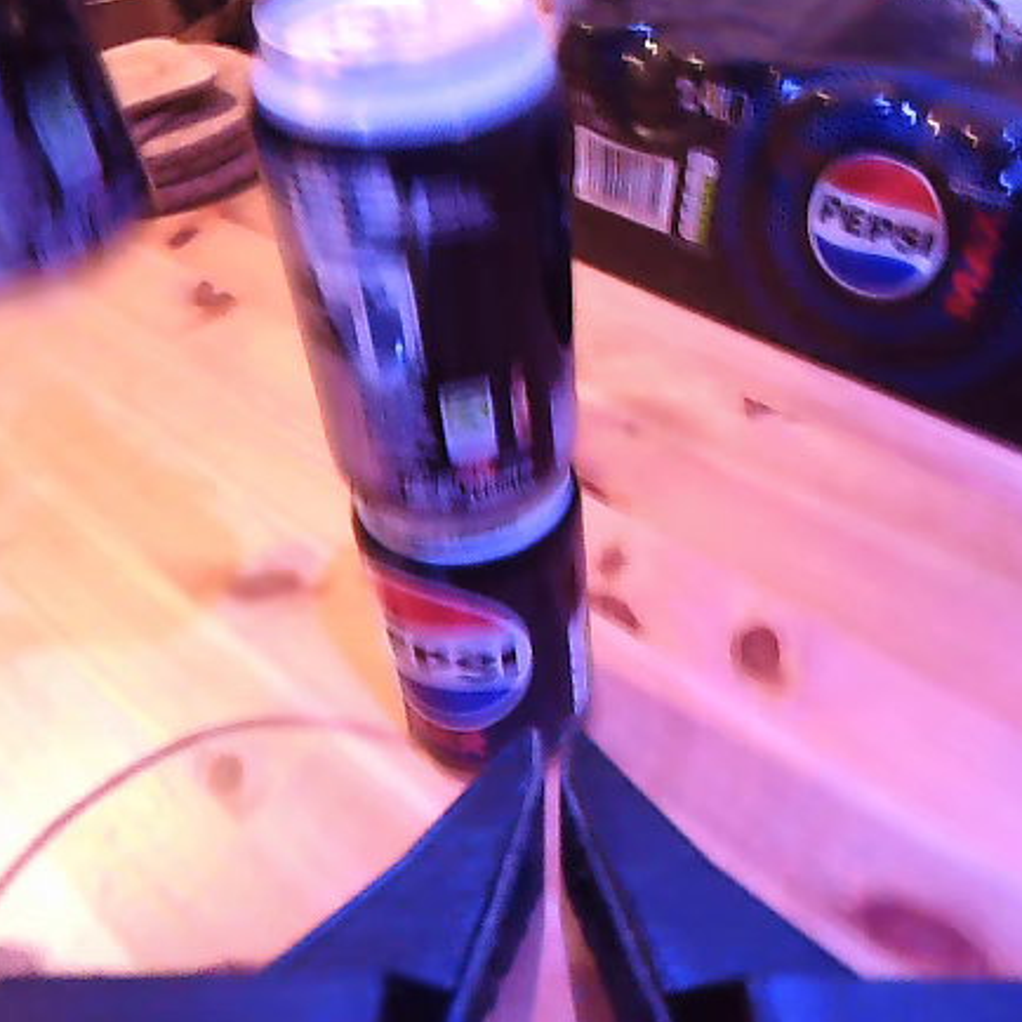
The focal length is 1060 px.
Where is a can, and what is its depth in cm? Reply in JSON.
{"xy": [410, 125], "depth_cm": 19.4}
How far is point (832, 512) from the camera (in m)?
0.420
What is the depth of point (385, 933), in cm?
8.3
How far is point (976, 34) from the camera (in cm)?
43.9
